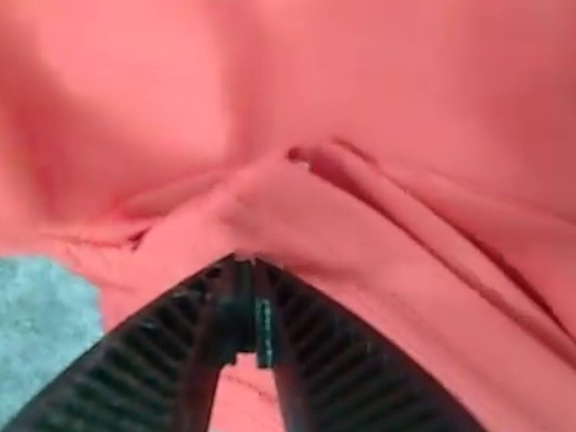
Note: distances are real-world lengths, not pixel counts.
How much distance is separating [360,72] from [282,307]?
0.164 feet

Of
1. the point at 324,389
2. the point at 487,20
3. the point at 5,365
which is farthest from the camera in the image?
the point at 5,365

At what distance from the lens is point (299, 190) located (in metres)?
0.146

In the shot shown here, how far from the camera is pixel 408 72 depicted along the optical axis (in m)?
0.138

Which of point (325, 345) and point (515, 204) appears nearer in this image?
point (325, 345)

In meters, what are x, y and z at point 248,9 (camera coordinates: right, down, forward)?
(-0.008, -0.040, 0.133)

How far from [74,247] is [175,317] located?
49mm

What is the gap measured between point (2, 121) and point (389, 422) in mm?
99

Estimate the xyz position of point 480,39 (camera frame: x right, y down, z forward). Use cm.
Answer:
(3.7, -3.4, 13.4)

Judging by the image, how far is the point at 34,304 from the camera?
0.575 feet

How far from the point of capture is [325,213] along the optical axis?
0.147 metres

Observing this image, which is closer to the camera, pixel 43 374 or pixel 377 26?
pixel 377 26

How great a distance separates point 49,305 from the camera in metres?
0.175

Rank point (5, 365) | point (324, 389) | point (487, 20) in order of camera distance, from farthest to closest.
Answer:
point (5, 365) > point (487, 20) > point (324, 389)

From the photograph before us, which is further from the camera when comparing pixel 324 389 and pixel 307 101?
pixel 307 101

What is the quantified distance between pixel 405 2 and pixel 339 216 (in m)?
0.046

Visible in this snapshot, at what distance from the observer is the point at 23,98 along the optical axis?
0.142 m

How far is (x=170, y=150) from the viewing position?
145 millimetres

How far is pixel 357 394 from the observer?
0.099 metres

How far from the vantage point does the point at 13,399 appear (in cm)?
19.6

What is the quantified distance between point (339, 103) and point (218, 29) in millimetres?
28

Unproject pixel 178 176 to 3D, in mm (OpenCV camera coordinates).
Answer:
(-23, -8, 148)

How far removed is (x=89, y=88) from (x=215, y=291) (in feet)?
0.169
